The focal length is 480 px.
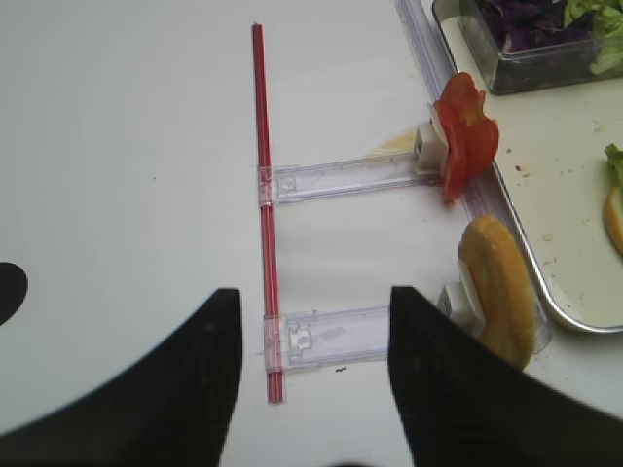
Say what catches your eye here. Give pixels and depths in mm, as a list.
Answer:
- tray (555, 209): 369 mm

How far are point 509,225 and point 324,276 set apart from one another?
14.6cm

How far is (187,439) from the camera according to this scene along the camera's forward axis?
73 millimetres

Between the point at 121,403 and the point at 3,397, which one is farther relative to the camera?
the point at 3,397

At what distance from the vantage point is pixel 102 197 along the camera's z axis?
1.376ft

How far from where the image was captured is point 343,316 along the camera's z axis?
33.9cm

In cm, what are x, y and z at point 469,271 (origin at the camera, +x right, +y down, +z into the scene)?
(9.7, 3.8, 29.7)

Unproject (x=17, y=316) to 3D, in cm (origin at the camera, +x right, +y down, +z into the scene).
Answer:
(-22.4, 8.0, 36.5)

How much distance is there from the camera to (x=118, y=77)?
0.509 m

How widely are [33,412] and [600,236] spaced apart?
41.7 centimetres

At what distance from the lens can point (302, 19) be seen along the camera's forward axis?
0.533 meters

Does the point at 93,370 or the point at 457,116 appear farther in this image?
the point at 457,116

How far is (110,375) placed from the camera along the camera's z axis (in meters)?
0.333

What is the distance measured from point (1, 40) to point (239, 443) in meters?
0.543

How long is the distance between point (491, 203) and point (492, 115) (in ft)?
0.316

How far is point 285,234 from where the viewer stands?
0.381 metres

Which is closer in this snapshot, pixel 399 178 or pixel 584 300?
pixel 584 300

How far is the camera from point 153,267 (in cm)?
37.6
